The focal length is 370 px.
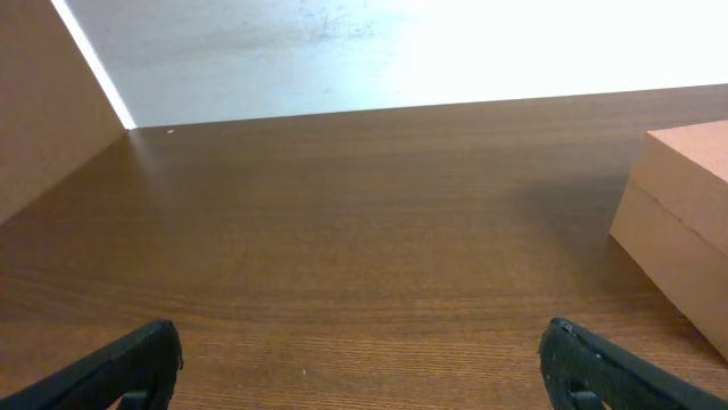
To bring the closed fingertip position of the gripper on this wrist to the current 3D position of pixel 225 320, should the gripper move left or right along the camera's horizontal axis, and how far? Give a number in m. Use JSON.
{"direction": "left", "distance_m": 0.114}

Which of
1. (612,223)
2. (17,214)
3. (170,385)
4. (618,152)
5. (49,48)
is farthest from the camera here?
(49,48)

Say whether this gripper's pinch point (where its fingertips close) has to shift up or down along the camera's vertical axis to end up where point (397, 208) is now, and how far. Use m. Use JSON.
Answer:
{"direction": "up", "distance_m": 0.030}

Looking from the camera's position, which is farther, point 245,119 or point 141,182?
point 245,119

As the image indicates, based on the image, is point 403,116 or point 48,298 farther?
point 403,116

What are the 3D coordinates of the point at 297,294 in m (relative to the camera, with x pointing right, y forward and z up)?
(-0.058, 0.316, -0.076)

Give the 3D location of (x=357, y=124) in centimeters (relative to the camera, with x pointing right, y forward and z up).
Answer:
(-1.1, 57.7, 12.7)

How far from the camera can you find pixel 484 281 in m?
0.301

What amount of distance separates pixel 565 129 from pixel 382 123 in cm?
25.3

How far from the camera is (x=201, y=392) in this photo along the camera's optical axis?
257 mm

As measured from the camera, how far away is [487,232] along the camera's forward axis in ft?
1.135

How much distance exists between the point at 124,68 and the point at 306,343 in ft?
2.020

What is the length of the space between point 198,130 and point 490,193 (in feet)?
1.677

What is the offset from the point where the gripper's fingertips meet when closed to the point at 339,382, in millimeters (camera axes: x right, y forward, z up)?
(-16, 155, -86)

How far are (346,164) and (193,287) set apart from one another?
0.771 feet

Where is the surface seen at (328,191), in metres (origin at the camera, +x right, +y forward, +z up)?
(-0.043, 0.437, 0.016)

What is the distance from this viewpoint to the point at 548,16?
0.505 metres

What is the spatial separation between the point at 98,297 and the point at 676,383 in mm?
419

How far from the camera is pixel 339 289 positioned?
1.033 feet

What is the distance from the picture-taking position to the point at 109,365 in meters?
0.070

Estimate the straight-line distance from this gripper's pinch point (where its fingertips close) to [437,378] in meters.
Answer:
0.175

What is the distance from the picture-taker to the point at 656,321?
0.832 ft

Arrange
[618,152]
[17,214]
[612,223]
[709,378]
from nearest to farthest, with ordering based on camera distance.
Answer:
[709,378], [612,223], [618,152], [17,214]

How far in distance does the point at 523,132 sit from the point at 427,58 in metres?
0.187

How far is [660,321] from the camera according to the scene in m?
0.253

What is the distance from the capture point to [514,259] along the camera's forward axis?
0.316 m

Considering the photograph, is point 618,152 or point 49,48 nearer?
point 618,152
